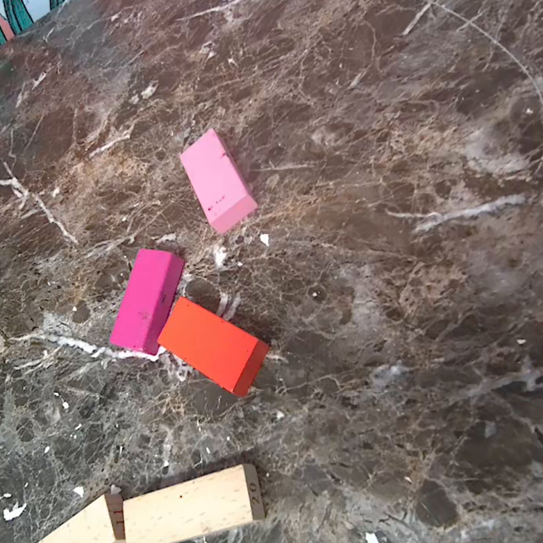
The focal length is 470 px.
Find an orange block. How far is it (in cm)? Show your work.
Location: (201, 339)
Opposite edges: (198, 370), (226, 320)
Size in the image = √((226 - 198)² + (370 - 320)²) = 57 px
True size ≈ 2.9 cm
Distance = focal length × true size / size in the image = 470 × 2.9 / 57 = 23.9 cm
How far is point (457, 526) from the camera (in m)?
0.190
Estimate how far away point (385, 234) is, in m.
0.241
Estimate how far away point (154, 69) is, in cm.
37.6
